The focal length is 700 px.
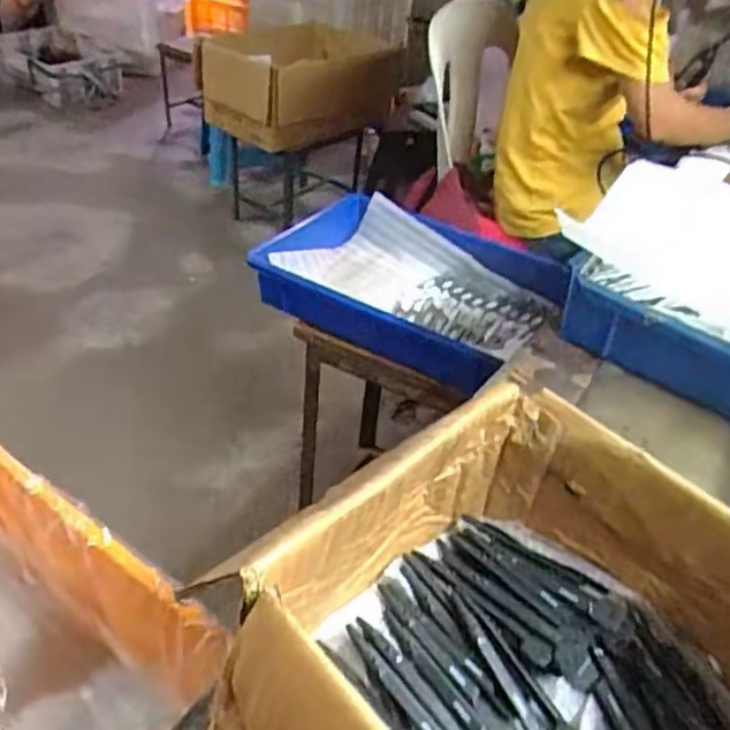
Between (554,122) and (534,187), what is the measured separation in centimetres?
14.7

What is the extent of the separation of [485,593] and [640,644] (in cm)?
9.2

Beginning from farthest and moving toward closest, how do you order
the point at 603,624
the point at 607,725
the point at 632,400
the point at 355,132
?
1. the point at 355,132
2. the point at 632,400
3. the point at 603,624
4. the point at 607,725

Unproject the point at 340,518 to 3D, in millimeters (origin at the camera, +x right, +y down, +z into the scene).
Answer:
(-12, 72, 329)

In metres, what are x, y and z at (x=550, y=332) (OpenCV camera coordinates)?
(0.190, -0.034, 0.720)

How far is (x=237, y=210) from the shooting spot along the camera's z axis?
93.89 inches

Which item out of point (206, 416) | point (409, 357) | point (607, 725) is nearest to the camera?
point (607, 725)

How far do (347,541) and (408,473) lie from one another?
46mm

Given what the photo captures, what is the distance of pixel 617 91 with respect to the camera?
4.004 ft

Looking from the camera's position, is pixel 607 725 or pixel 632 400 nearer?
pixel 607 725

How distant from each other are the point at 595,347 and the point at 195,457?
1142 millimetres

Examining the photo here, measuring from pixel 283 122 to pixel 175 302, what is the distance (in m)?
0.582

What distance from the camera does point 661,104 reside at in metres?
1.124

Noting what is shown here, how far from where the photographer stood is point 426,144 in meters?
2.514

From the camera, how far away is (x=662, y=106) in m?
1.127

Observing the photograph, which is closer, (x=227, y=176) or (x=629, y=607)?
(x=629, y=607)

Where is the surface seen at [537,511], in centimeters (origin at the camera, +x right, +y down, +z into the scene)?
(11.0, 9.4, 45.1)

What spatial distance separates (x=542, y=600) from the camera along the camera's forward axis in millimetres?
416

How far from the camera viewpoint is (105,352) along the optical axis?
172.4 centimetres

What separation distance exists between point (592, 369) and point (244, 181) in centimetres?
207.1

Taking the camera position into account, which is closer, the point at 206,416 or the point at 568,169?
the point at 568,169

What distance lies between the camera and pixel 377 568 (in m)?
0.425

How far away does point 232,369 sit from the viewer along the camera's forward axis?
1.671 meters
